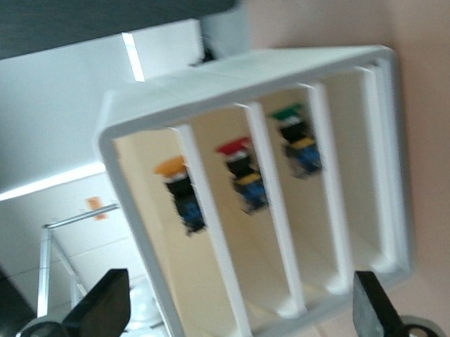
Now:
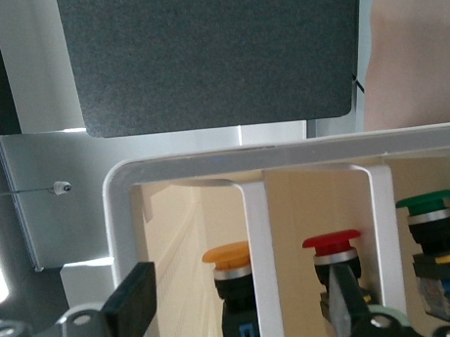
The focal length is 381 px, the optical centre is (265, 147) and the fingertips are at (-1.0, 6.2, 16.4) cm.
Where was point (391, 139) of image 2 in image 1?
[256, 87]
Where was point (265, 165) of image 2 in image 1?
[187, 113]
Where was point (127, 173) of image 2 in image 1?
[106, 133]
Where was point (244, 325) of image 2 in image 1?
[188, 204]
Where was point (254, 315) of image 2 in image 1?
[193, 197]
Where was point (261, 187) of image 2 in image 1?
[187, 126]
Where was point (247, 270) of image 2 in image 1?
[185, 174]
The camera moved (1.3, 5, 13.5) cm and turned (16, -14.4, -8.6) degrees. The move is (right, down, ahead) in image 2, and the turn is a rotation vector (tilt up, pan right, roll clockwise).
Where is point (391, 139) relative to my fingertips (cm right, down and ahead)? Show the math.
In image 1: (256, 87)
Lens distortion: small
With the camera's turn undone = (256, 87) rotated by (-16, 14.4, 8.6) degrees = (355, 201)
Disparity in y = 201 - 139 = 62 px
Pixels from centre = 201 - 147 = 54 px
Depth = (focal length · move down - pixels from centre · move ahead) / disparity = (381 · 5 - 54 · 13.5) / 62 = (1905 - 729) / 62 = 1176 / 62 = 19.0 cm
Right of the camera = (x - centre x) · depth / focal length = (391 - 265) · 19.0 / 381 = 6.3 cm
Down from the camera = (y - centre y) · depth / focal length = (139 - 147) · 19.0 / 381 = -0.4 cm
Offset = (right, down, depth) - fingertips = (6.3, -0.4, 19.0) - (-1.0, 6.2, 16.4) = (7.3, -6.6, 2.6) cm
If I closed now, would that point be between the fingertips? no
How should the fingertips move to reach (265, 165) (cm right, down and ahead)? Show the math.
In image 1: (187, 113)
Lens distortion: small
With the camera's turn undone = (187, 113) rotated by (-16, 14.4, 8.6) degrees = (282, 216)
Disparity in y = 216 - 165 = 51 px
Pixels from centre = 216 - 147 = 69 px
Depth = (focal length · move down - pixels from centre · move ahead) / disparity = (381 · 5 - 69 · 13.5) / 51 = (1905 - 931.5) / 51 = 973.5 / 51 = 19.1 cm
Right of the camera = (x - centre x) · depth / focal length = (265 - 265) · 19.1 / 381 = 0.0 cm
Down from the camera = (y - centre y) · depth / focal length = (165 - 147) · 19.1 / 381 = 0.9 cm
Offset = (right, down, depth) - fingertips = (0.0, 0.9, 19.1) - (-1.0, 6.2, 16.4) = (1.0, -5.3, 2.7) cm
If I closed now, would that point be between the fingertips? no
